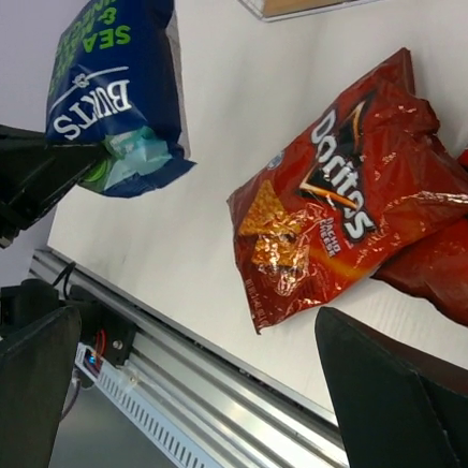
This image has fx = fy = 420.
Prompt: Would moving the gripper 9 cm in its pointing direction leave it still before the larger blue bag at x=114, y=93? Answer yes or no.
Response: Yes.

Prompt: Align with the larger blue bag: left or right?
Response: left

